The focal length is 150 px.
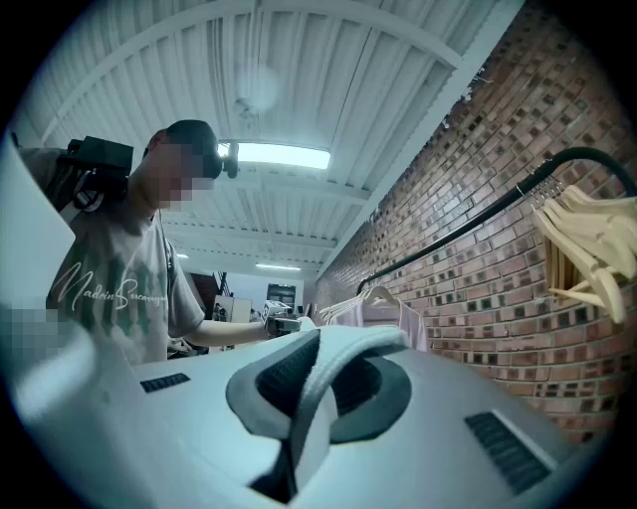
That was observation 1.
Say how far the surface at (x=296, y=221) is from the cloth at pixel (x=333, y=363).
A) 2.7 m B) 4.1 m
A) 2.7 m
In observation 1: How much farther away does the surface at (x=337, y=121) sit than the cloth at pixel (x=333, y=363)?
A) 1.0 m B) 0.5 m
A) 1.0 m
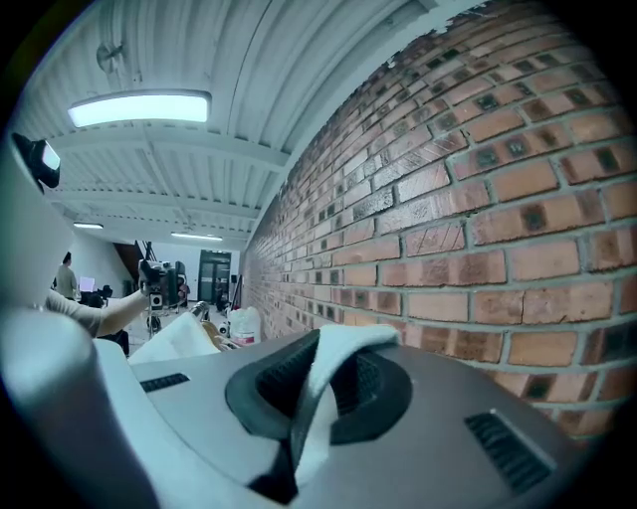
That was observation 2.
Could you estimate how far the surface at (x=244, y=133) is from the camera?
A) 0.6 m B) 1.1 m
B) 1.1 m
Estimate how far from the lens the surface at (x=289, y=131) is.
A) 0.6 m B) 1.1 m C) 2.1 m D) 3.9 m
B) 1.1 m
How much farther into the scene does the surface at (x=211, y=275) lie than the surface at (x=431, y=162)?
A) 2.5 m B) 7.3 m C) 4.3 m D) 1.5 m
C) 4.3 m
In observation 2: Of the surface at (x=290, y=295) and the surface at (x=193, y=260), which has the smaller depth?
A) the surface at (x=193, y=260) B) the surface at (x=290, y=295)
B) the surface at (x=290, y=295)
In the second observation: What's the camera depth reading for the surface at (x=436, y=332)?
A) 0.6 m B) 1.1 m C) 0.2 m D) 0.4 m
C) 0.2 m
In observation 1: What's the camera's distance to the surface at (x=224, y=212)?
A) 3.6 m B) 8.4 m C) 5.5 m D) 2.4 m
D) 2.4 m
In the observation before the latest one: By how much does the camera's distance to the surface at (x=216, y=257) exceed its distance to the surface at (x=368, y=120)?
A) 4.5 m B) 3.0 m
B) 3.0 m
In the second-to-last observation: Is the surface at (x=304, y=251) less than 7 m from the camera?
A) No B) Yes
B) Yes
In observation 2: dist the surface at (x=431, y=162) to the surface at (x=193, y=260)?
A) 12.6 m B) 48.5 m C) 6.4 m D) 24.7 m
C) 6.4 m
